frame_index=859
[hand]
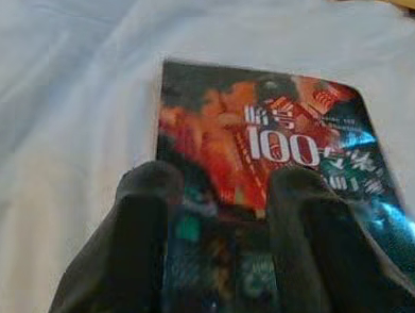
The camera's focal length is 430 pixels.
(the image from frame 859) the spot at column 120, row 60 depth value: 298 mm
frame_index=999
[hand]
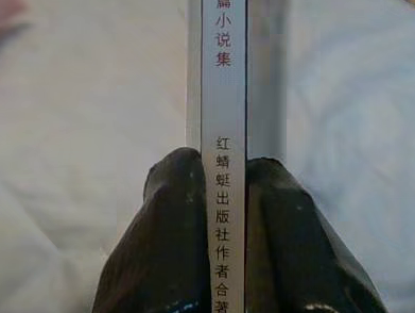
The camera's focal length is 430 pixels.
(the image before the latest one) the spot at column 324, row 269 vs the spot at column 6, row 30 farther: The spot at column 6, row 30
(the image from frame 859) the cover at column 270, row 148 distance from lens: 262 mm
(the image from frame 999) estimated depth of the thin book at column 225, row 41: 83 mm
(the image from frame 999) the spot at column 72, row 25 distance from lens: 592 mm
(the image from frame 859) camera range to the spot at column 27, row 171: 214 mm
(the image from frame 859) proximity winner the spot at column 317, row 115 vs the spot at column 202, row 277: The spot at column 202, row 277
